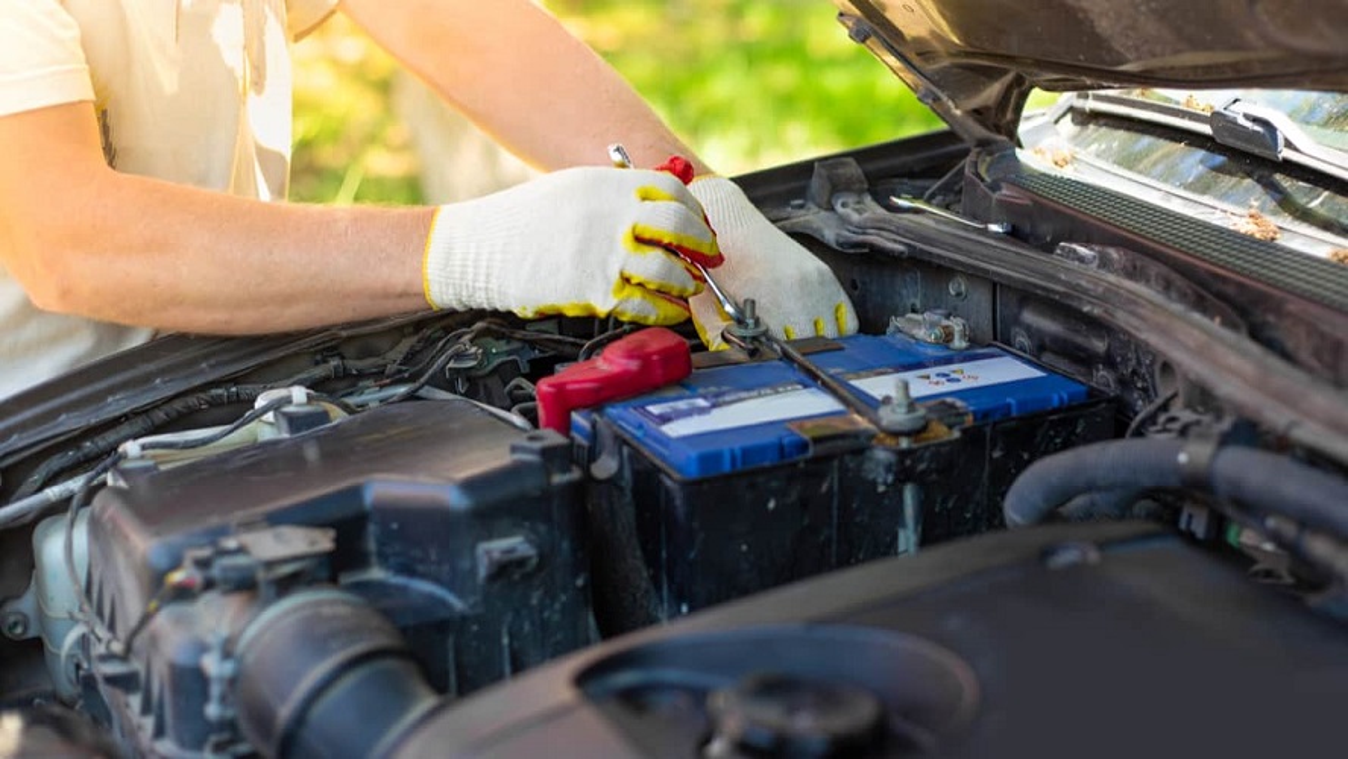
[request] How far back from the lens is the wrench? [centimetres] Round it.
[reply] 111 cm
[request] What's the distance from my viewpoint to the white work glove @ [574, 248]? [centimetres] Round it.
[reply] 107 cm
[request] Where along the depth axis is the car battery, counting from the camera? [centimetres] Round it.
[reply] 90 cm
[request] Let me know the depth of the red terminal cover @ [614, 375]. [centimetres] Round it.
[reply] 96 cm
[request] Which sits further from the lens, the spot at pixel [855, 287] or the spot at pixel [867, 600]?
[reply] the spot at pixel [855, 287]
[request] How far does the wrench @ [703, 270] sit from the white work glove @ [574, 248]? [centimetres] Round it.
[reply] 8 cm
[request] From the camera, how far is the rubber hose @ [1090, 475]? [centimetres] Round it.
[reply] 84 cm
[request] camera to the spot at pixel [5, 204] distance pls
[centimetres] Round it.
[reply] 109 cm
